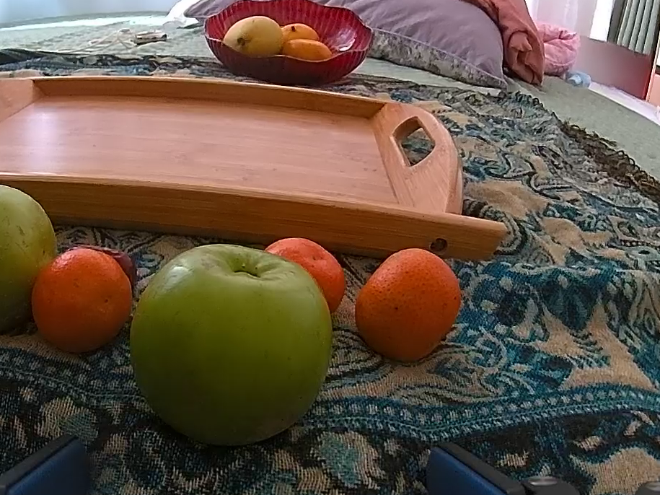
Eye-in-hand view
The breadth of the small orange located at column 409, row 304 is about 33 millimeters.
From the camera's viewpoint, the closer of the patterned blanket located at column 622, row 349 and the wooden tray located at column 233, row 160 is the patterned blanket.
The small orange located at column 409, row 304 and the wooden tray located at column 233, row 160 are 181 millimeters apart.
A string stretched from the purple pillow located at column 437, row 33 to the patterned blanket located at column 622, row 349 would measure 864 millimeters.
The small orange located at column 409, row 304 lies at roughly 174 millimeters from the camera.
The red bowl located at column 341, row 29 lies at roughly 648 millimeters from the camera.
